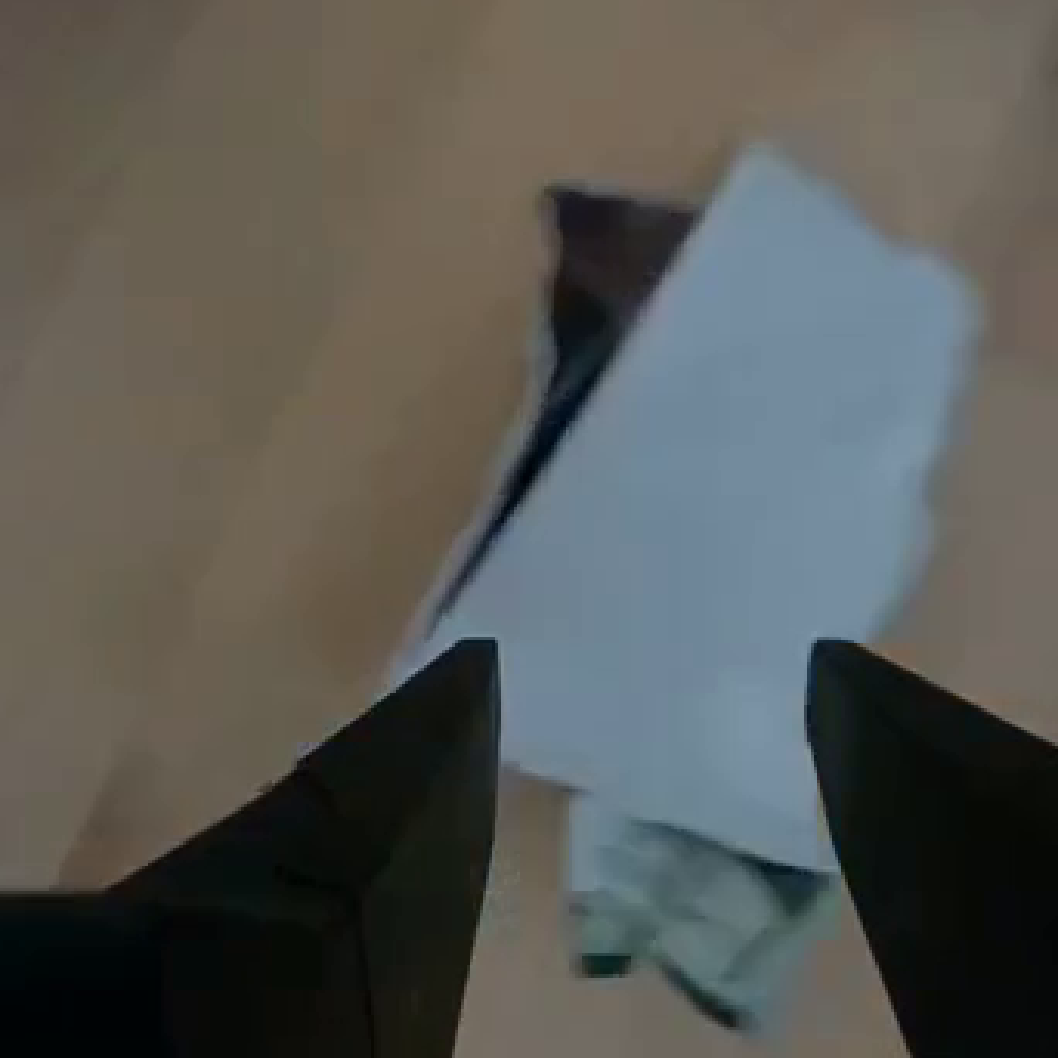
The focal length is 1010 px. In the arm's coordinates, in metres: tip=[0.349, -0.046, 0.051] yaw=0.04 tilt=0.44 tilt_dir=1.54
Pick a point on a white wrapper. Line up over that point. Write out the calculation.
White wrapper: at (740, 524)
Spot straight below the gripper: (633, 667)
Error right in the picture ≈ 0.018 m
Error up in the picture ≈ 0.022 m
Picture right, in the arm's axes = (cos(yaw), sin(yaw)) = (cos(0.04), sin(0.04)) = (0.999, 0.040)
Picture up, in the arm's axes = (-sin(yaw), cos(yaw)) = (-0.040, 0.999)
Move = error right × picture right + error up × picture up = 0.018 × (0.999, 0.040) + 0.022 × (-0.040, 0.999) = (0.017, 0.023) m
Goal = tip + move = (0.349, -0.046) + (0.017, 0.023) = (0.366, -0.023) m
Distance to move = √(0.017² + 0.023²) = 0.029 m
Lined up to begin with (within 0.02 m)? 0.029 ≥ 0.02, so no
